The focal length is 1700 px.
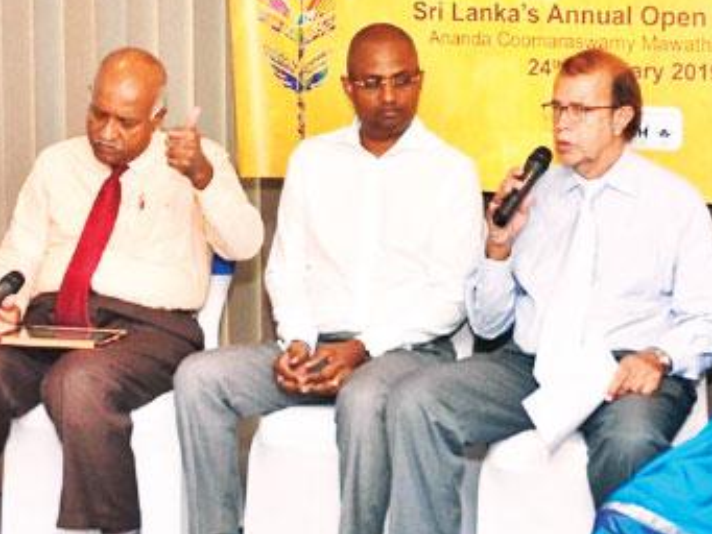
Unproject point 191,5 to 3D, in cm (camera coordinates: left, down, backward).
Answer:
(42, -67, -443)

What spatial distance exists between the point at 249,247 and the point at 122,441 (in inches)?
21.6

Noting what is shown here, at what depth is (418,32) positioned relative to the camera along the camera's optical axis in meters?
4.11

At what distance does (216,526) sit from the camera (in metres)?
3.62

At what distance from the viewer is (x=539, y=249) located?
11.9 ft

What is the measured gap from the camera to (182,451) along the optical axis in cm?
370

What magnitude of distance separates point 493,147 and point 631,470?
3.68 ft

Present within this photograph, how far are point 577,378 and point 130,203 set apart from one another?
1.22 metres

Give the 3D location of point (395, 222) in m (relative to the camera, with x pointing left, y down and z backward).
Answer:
(-0.09, -0.10, -3.81)

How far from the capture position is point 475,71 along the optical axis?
406 centimetres

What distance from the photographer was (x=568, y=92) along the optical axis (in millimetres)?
3495

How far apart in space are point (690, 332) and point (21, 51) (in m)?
2.12

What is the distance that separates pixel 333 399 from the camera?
369cm

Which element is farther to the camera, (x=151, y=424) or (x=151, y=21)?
(x=151, y=21)

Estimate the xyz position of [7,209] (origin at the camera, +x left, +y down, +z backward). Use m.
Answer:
(0.95, -0.16, -4.76)

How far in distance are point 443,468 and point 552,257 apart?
21.0 inches

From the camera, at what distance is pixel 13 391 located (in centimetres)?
381

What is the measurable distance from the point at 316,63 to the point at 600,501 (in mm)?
1482

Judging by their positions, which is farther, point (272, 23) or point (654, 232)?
point (272, 23)

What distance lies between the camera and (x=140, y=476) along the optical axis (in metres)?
3.78
